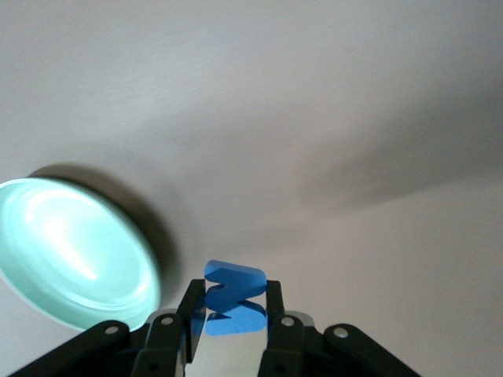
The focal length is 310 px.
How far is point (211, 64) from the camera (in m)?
0.215
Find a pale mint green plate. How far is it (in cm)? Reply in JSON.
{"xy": [70, 250], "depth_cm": 33.1}
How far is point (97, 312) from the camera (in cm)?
36.5
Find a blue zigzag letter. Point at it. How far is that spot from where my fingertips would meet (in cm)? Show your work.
Where the fingertips would meet: pixel (234, 307), depth: about 16.4 cm
Blue zigzag letter: pixel (233, 276), depth: about 14.1 cm
Forward = object depth - fingertip depth = 14.1 - 16.4 = -2.3 cm
Right of the fingertips: about 0.1 cm
Down from the fingertips: about -2.3 cm
Distance = sqrt(forward^2 + right^2 + down^2) = sqrt((-2.3)^2 + 0.1^2 + (-2.3)^2) = 3.3 cm
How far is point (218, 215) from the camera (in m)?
0.273
